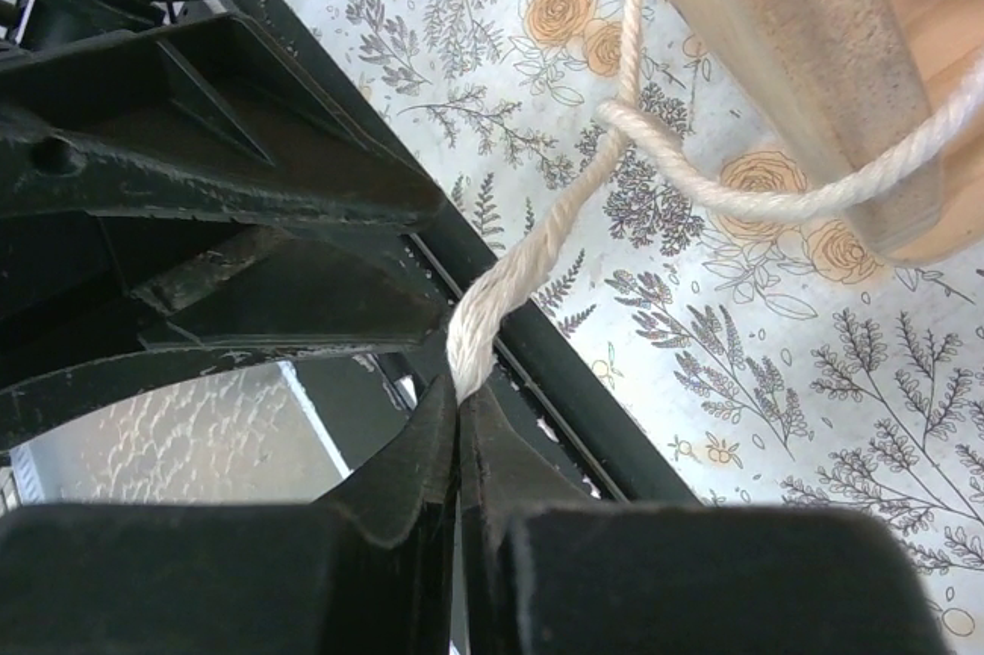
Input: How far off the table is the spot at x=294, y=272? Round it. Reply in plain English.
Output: It's 0.17 meters up.
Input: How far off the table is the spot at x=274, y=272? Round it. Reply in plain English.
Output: It's 0.17 meters up.
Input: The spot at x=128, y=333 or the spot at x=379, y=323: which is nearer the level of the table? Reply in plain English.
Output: It's the spot at x=379, y=323.
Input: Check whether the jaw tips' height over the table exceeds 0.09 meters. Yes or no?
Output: Yes
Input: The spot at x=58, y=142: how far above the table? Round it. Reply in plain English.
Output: It's 0.24 meters up.
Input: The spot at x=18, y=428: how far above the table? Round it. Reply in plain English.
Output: Its height is 0.22 meters.
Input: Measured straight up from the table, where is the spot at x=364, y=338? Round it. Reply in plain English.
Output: Its height is 0.17 meters.
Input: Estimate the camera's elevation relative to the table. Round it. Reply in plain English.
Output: It's 0.30 meters up.
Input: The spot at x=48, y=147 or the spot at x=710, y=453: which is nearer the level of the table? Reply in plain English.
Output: The spot at x=710, y=453 is lower.
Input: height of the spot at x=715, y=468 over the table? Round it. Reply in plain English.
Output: It's 0.00 meters up.
